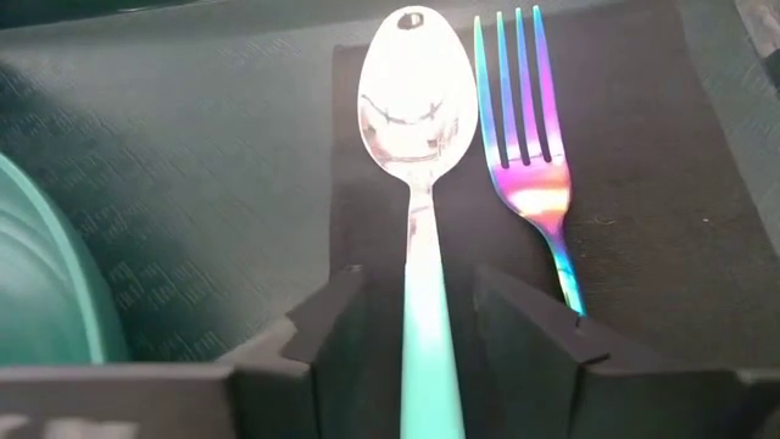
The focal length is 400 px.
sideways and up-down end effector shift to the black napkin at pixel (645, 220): 60 mm right / 18 mm up
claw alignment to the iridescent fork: 34 mm right / 22 mm up
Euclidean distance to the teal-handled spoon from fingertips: 62 mm
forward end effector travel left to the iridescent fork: 18 mm
